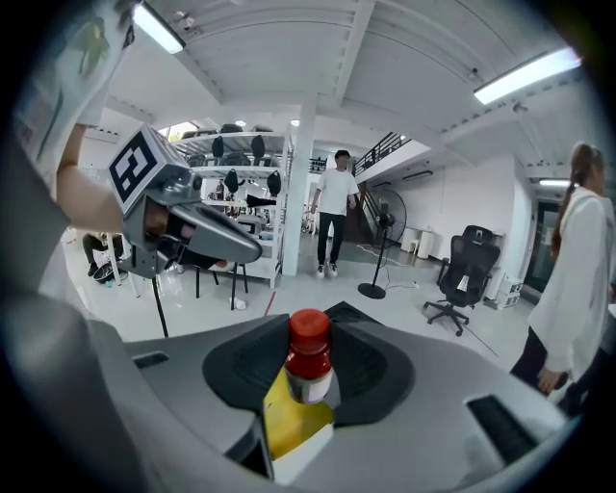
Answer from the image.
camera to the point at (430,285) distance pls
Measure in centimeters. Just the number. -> 229
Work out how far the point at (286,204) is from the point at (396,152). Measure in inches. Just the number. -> 137
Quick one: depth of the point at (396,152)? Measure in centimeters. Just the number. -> 322
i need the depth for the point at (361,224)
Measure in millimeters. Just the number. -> 4656
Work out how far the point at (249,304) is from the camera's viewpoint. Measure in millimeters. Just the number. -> 1434
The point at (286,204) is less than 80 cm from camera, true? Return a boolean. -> False
